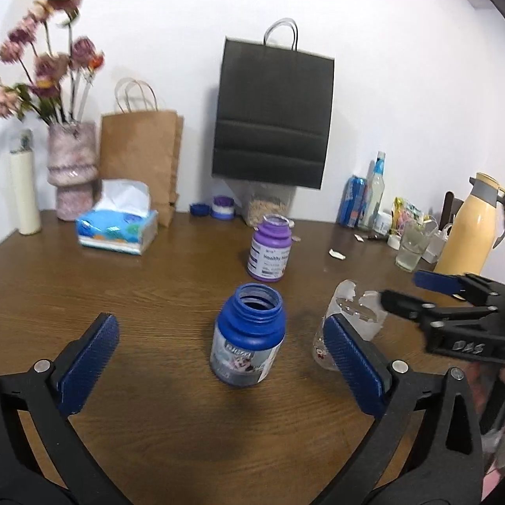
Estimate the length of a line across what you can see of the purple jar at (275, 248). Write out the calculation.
Actual size ≈ 6.2 cm
Edge pixels: (251, 243), (289, 252)
Size in pixels = sqrt((289 - 251)^2 + (252 - 243)^2) = 39 px
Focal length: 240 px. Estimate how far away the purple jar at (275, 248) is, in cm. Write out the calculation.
Distance = focal length * actual size / size in pixels = 240 * 6.2 / 39 = 38.2 cm
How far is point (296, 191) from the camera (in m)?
0.660
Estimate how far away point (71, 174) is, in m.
0.450
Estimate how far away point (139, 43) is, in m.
0.417
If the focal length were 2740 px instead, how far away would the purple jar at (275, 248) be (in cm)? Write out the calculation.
Distance = focal length * actual size / size in pixels = 2740 * 6.2 / 39 = 435.6 cm
